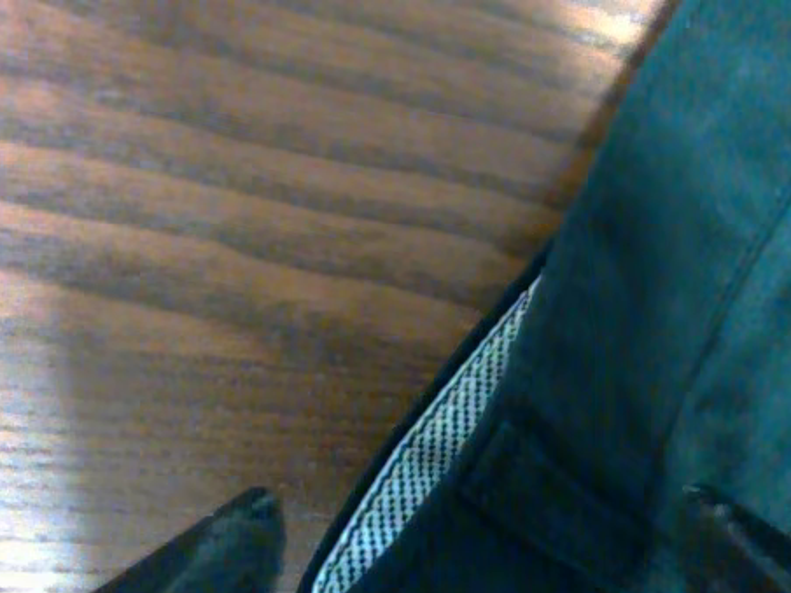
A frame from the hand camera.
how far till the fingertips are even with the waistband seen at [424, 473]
0.008 meters
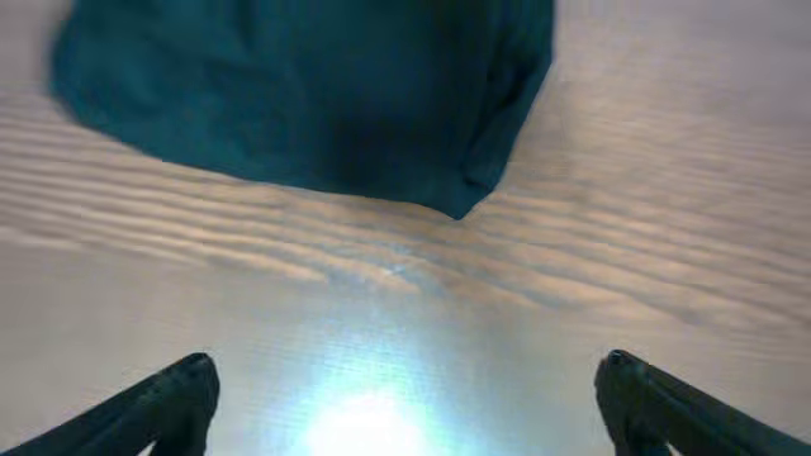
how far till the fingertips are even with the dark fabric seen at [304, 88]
0.189 meters
